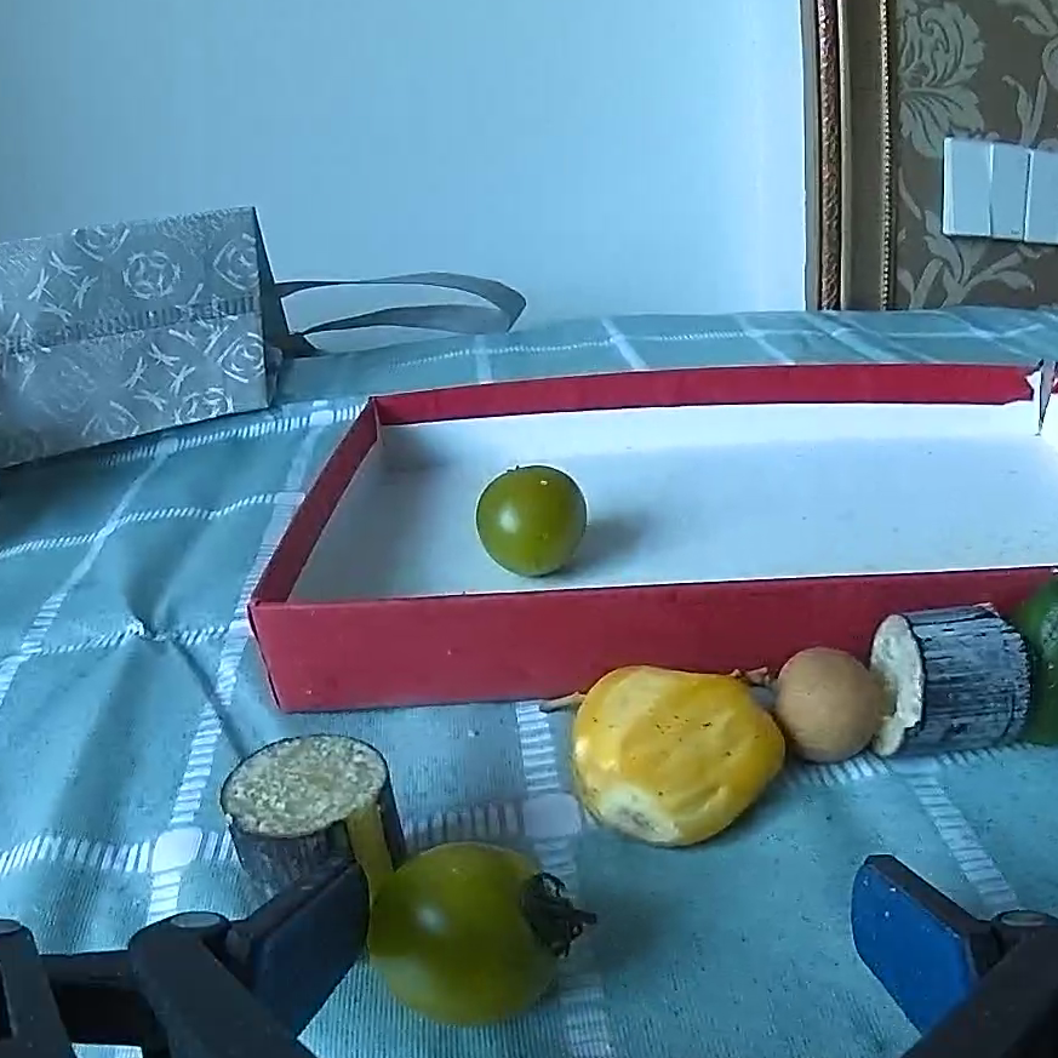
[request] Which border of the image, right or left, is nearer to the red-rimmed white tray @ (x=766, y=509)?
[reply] Right.
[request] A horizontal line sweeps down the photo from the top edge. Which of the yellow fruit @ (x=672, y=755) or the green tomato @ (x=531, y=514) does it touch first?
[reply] The green tomato.
